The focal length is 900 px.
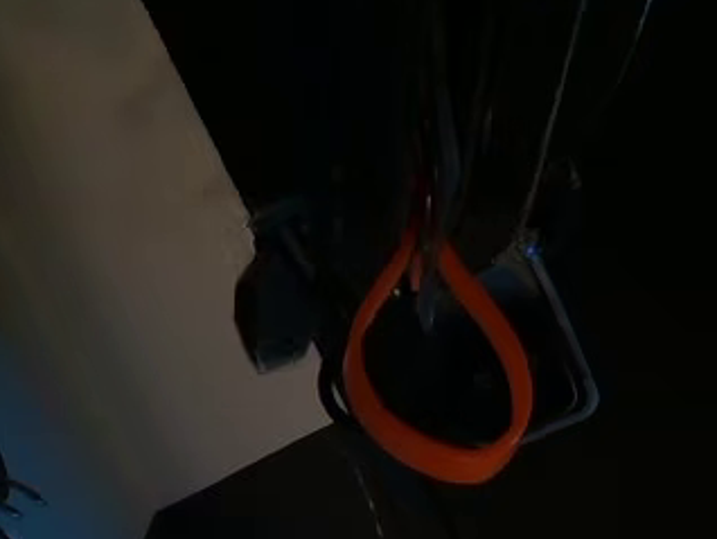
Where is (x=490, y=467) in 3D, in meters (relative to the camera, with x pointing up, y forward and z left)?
(-0.024, 0.108, -0.016)

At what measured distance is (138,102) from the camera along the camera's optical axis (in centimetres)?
78.1

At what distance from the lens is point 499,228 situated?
3.62 inches

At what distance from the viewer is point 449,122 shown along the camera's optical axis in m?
0.082

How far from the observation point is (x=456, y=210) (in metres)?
0.090

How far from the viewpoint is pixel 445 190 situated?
0.287 feet

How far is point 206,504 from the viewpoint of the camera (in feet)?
2.516

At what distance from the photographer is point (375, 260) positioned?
9.6cm

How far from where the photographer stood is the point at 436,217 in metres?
0.091

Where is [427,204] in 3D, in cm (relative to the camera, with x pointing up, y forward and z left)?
(0.6, 9.0, -0.7)

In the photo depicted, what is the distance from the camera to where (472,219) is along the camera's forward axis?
9.1cm
